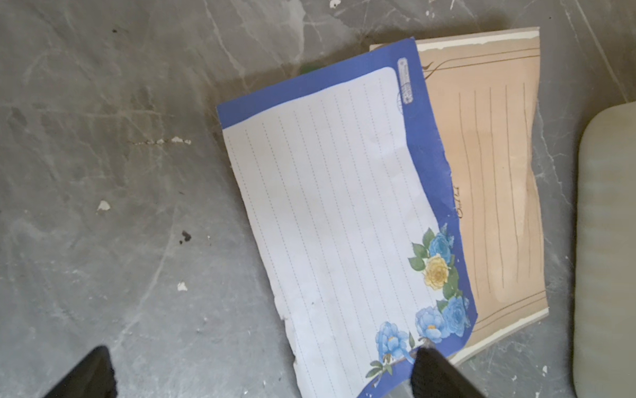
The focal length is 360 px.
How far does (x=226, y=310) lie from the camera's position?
0.171 m

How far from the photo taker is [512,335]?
0.275 m

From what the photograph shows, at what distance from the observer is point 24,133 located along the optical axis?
0.407 feet

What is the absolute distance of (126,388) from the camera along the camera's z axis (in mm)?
149

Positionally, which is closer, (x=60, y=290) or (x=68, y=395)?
(x=68, y=395)

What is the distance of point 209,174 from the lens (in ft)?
0.535

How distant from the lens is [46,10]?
4.92 inches

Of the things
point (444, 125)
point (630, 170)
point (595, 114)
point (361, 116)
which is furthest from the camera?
point (595, 114)

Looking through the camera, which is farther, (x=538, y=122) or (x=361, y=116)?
(x=538, y=122)

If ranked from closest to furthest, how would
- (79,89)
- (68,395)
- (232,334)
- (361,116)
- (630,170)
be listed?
(68,395)
(79,89)
(232,334)
(361,116)
(630,170)

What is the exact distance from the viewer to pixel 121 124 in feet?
0.466

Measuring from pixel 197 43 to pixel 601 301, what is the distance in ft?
1.003

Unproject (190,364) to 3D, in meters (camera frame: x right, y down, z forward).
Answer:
(-0.060, 0.071, 0.163)

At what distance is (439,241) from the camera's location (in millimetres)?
222

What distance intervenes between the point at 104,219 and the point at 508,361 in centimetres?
26.9

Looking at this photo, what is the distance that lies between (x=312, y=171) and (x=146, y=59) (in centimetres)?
9.5

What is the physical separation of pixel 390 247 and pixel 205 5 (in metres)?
0.155

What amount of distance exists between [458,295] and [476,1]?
0.587ft

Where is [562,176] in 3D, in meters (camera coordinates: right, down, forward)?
(0.177, -0.017, 0.298)

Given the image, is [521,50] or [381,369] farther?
[521,50]

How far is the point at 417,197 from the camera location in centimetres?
21.6

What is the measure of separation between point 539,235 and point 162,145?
255mm

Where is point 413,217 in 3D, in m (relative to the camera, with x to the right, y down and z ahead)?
(0.052, 0.009, 0.216)
